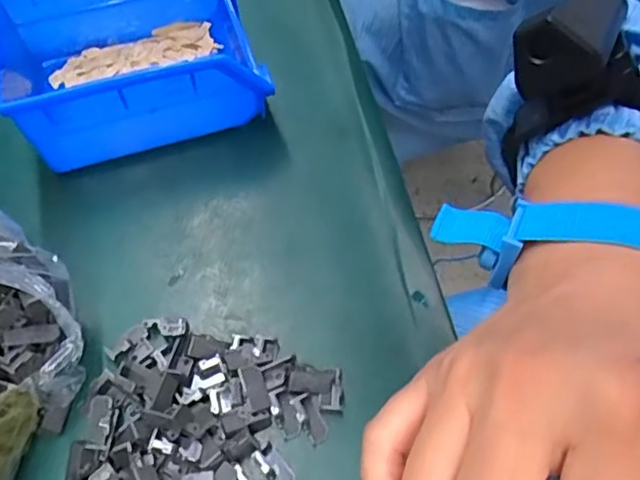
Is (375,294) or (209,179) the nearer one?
(375,294)

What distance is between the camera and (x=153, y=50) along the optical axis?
379 mm

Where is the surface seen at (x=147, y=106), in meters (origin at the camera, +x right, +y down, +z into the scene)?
(-0.092, -0.071, 0.317)

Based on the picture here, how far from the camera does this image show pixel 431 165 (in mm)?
1257

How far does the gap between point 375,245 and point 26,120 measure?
0.618ft

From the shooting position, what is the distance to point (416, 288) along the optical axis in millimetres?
318

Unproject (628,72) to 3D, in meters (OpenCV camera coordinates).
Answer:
(0.124, -0.068, 0.245)

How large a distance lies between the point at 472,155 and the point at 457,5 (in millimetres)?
585

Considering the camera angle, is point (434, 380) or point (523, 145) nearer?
point (434, 380)

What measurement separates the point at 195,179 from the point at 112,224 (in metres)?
0.053

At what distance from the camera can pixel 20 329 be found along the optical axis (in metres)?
0.251

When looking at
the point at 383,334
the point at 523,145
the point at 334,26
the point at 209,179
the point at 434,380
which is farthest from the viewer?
the point at 334,26

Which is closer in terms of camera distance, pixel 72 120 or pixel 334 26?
pixel 72 120

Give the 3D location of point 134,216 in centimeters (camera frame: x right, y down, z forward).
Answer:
(-10.5, -1.4, 33.9)

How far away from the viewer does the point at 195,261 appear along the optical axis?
0.323m

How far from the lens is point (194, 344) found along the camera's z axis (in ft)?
0.965

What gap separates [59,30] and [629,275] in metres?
0.338

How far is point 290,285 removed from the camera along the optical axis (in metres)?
0.321

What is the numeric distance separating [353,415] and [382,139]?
0.512 feet

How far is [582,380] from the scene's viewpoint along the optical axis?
0.153 meters

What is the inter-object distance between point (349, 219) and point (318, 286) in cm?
4.2

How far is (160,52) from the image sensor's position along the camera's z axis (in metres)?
0.377

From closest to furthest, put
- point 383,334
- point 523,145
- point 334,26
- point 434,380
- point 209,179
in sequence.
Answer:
point 434,380
point 523,145
point 383,334
point 209,179
point 334,26
